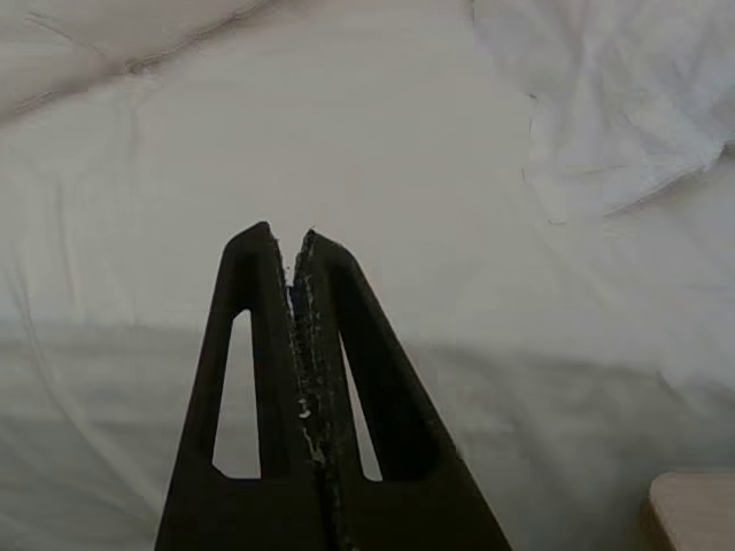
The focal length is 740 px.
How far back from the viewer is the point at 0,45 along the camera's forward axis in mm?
508

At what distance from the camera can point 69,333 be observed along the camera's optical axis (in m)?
0.399

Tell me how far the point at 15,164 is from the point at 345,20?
390mm

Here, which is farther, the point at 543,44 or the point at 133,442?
the point at 543,44

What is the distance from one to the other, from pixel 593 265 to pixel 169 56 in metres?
0.402

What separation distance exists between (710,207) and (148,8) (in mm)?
437

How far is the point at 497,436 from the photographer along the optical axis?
0.450 meters

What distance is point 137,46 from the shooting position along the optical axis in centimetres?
60.6

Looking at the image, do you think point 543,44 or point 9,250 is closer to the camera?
point 9,250

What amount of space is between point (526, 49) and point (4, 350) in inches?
18.55

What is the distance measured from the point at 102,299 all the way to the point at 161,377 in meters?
0.056

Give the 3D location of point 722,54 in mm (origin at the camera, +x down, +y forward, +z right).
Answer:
(-136, 500, 213)

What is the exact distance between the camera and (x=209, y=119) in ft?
1.829

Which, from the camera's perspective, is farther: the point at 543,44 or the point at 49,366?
the point at 543,44

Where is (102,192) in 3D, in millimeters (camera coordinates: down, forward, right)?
(-55, 469, -174)

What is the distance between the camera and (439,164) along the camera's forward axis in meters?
0.530

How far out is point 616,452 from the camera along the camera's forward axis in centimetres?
46.4

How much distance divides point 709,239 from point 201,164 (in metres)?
0.323

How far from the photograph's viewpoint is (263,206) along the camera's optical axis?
0.478 m

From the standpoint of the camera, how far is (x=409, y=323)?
1.397 feet

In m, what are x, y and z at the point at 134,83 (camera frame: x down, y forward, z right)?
(-0.160, 0.595, -0.193)
